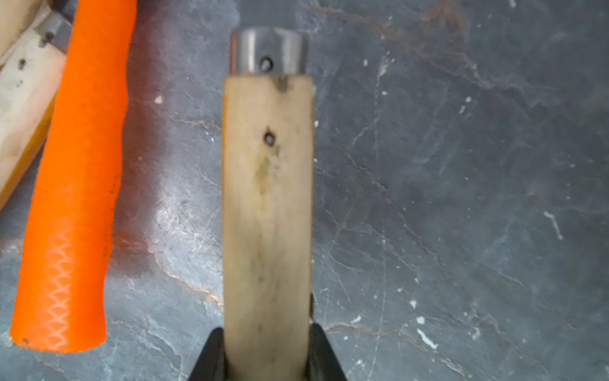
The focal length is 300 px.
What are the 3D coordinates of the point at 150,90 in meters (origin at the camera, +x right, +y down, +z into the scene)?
(-0.064, -0.039, 0.113)

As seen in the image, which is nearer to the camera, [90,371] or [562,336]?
[90,371]

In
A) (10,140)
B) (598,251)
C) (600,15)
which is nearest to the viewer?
(10,140)

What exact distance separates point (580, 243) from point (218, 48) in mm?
178

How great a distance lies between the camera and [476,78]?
0.13 m

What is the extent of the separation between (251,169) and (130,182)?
0.292 ft

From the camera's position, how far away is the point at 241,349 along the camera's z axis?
7.0cm

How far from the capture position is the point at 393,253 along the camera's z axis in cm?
14.3

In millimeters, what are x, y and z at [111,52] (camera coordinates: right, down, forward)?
(-66, -44, 91)

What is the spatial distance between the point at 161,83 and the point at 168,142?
2.3 centimetres

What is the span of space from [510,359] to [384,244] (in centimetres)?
8.6

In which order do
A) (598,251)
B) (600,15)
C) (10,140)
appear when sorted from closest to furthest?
(10,140), (600,15), (598,251)

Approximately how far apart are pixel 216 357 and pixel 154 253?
0.08 meters

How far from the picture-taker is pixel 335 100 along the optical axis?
4.86 inches

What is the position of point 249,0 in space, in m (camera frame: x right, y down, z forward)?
(-0.022, -0.069, 0.110)

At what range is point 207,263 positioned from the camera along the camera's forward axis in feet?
0.44

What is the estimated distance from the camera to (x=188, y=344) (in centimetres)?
14.2

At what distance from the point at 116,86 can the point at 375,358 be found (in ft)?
0.52

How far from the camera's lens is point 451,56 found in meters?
0.12

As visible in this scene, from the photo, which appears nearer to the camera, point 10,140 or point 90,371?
point 10,140

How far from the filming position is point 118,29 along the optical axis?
0.09m

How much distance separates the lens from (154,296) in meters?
0.13

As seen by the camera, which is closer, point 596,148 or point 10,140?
point 10,140
